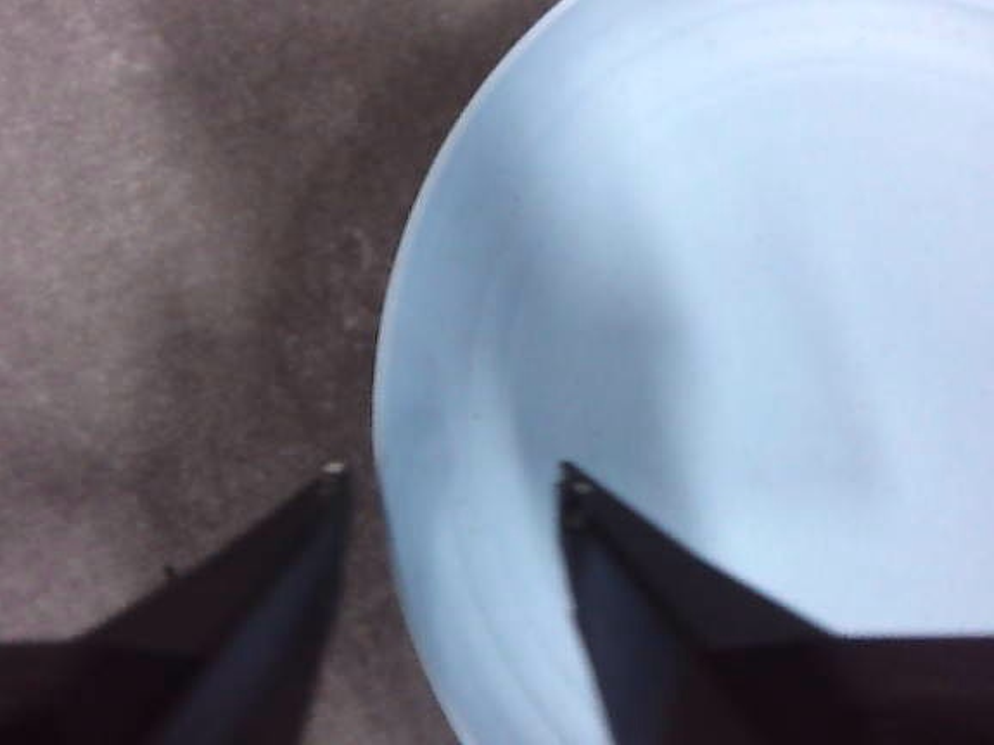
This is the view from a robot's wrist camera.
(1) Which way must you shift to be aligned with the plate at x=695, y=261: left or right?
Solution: I'd say right.
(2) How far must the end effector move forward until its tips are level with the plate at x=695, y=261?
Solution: Still 4.2 centimetres.
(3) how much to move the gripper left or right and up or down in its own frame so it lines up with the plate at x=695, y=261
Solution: Shift 5.0 centimetres to the right and 2.8 centimetres up.
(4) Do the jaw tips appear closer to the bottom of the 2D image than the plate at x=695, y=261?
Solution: Yes.
